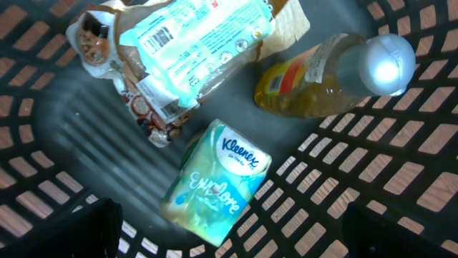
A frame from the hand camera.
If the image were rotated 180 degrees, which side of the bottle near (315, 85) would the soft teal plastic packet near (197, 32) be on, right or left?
Right
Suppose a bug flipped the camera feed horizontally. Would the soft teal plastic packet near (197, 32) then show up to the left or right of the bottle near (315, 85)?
Right
